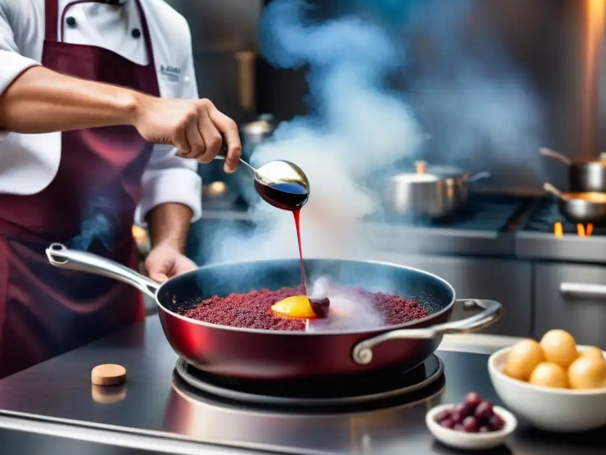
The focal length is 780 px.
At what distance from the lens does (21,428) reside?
1.08m

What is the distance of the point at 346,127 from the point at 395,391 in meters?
2.19

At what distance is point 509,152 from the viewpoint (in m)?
3.27

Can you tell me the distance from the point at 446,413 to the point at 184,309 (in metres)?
0.61

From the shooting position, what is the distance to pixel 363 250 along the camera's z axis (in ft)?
8.93

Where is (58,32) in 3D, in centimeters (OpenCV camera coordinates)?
(-52, -41, 165)

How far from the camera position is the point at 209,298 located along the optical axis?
4.95 feet

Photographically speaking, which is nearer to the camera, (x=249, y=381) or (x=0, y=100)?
(x=249, y=381)

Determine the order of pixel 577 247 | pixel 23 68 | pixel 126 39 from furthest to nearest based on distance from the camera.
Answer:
1. pixel 577 247
2. pixel 126 39
3. pixel 23 68

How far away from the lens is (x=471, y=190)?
3351 millimetres

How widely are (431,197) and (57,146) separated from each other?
143 cm

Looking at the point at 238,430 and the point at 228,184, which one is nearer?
the point at 238,430

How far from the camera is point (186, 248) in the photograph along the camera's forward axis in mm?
3101

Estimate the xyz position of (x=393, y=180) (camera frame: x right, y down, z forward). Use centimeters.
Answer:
(32, -17, 276)

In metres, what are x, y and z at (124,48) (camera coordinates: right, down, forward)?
(-0.41, -0.41, 1.77)

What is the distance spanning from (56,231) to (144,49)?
475 millimetres

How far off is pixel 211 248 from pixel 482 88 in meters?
1.32

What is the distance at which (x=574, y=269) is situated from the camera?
248 cm

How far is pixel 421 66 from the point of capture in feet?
10.9

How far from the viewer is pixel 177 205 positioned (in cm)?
192

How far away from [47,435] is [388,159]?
2.42 metres

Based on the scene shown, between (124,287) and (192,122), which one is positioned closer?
(192,122)

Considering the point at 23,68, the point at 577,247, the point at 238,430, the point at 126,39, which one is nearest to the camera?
the point at 238,430
